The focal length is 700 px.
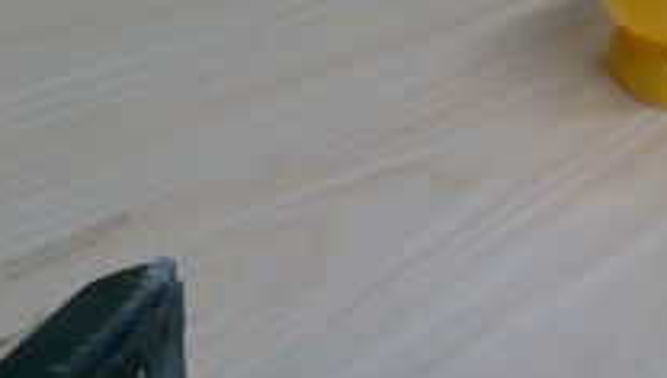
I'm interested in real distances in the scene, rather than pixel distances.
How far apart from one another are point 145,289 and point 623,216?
19.0 cm

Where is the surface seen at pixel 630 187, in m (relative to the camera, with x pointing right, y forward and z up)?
(0.106, 0.242, 0.001)

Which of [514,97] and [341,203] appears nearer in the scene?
[341,203]

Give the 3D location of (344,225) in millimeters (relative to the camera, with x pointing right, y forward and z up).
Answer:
(4, 231, -12)

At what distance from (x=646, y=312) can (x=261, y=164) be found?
0.14m

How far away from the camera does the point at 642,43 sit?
266 mm

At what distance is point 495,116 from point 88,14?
18.7 cm

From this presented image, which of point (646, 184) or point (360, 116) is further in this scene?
point (360, 116)

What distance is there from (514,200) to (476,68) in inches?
3.08

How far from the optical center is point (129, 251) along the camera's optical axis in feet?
0.74

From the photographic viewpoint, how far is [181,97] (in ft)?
0.93

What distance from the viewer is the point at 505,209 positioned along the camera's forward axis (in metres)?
0.23

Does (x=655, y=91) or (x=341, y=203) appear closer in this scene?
(x=341, y=203)

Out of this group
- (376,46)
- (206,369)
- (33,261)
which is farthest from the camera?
(376,46)

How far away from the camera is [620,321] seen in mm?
200

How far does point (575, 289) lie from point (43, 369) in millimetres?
175

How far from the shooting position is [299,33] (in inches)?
12.37

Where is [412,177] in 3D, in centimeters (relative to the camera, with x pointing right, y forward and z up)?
(2.8, 24.7, 0.4)

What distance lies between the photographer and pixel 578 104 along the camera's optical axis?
0.906ft

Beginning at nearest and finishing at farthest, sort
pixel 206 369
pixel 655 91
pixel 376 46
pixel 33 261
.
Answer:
pixel 206 369, pixel 33 261, pixel 655 91, pixel 376 46

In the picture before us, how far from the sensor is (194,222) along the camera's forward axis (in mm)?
234

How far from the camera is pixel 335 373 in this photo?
0.19 metres

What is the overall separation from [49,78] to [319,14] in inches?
4.61
